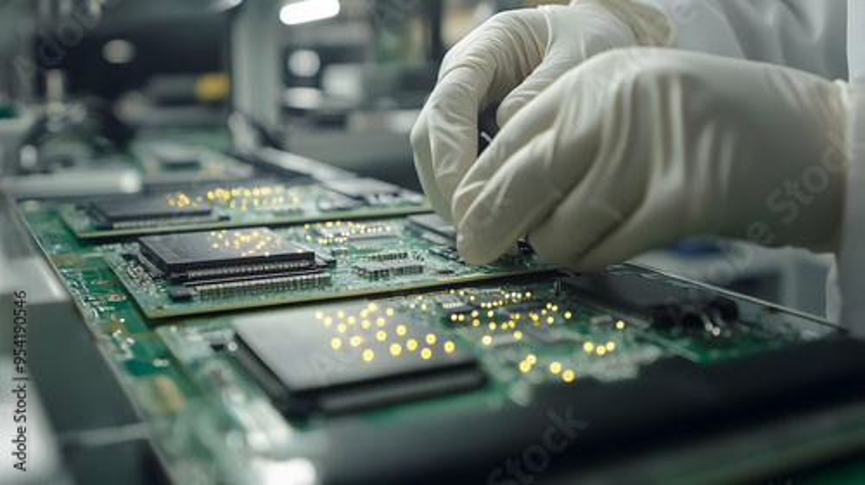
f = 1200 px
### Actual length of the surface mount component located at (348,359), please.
93 mm.

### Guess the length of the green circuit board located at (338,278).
204 mm.

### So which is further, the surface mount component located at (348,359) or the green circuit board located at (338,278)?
The green circuit board.

